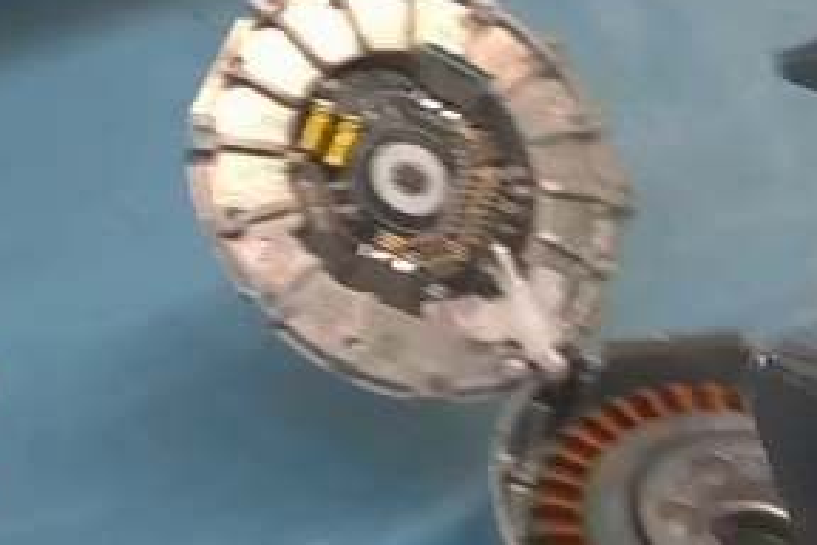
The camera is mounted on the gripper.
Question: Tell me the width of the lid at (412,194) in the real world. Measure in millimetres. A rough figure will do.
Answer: That'd be about 78 mm.

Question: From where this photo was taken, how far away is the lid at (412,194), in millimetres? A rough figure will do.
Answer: About 193 mm.

